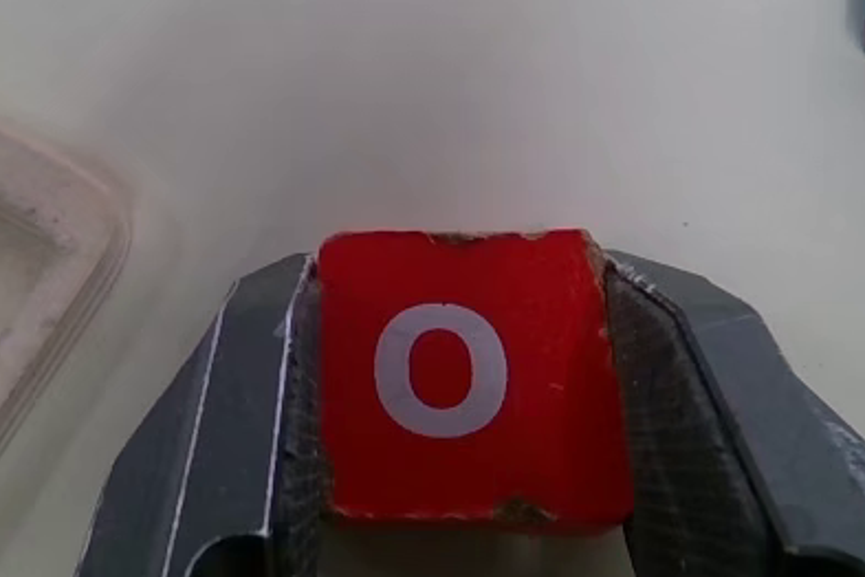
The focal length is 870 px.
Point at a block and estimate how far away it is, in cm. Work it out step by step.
Pixel: (472, 393)
Edges: (472, 236), (478, 520)
Apparent size = sqrt((478 - 472)^2 + (520 - 236)^2) = 284 px
Real size: about 3.2 cm
Distance = focal length * real size / apparent size = 870 * 3.2 / 284 = 9.8 cm
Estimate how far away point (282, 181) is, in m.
0.109
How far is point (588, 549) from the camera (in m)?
0.090
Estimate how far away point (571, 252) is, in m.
0.099
